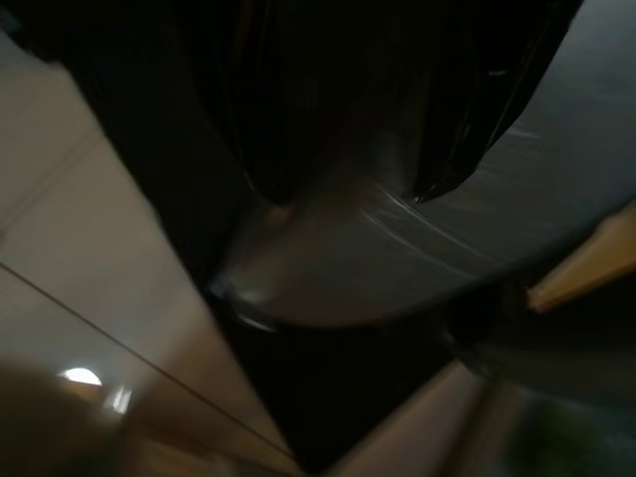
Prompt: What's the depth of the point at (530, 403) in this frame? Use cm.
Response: Somewhere near 82.4 centimeters.

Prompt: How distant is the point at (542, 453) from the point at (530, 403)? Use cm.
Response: Just about 9.4 centimeters.

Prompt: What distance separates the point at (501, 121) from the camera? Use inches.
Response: I'd say 3.0 inches.

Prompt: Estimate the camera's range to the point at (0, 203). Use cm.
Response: Approximately 55.7 centimeters.

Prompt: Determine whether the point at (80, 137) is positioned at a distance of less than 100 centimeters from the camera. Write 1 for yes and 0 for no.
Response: 1

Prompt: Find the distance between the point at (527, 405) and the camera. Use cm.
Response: Somewhere near 82.4 centimeters.

